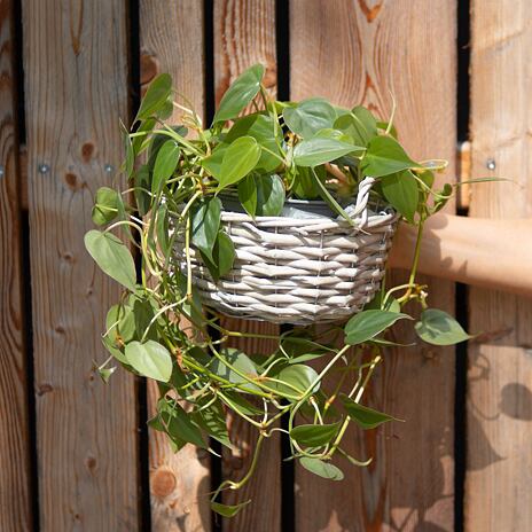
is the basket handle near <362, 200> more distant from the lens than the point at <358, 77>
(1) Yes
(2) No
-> 2
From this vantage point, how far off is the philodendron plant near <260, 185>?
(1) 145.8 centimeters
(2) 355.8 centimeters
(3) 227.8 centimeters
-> 1
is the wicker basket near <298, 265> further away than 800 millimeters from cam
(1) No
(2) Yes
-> 2
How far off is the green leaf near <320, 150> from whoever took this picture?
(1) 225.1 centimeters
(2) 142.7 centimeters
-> 2
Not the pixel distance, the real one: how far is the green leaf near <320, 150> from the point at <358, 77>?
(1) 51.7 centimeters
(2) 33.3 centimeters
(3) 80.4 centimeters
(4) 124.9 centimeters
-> 2
